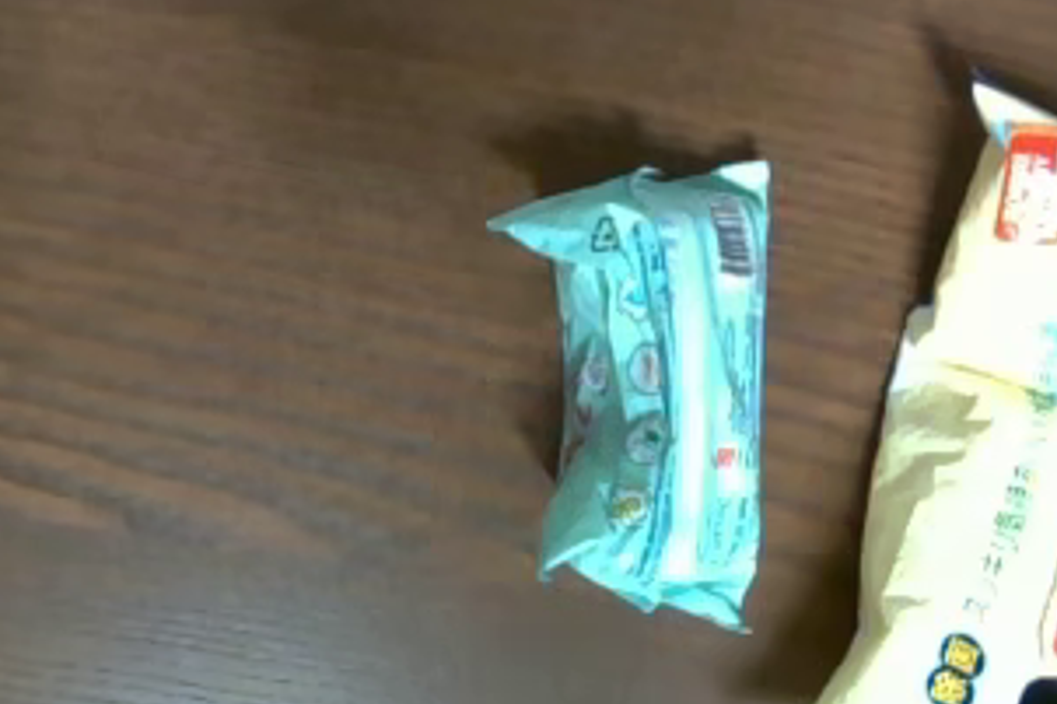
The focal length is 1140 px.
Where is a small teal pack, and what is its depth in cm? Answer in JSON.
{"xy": [652, 239], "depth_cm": 28.0}
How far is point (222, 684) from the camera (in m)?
0.31
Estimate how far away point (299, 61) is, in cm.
32.2
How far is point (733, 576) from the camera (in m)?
0.30
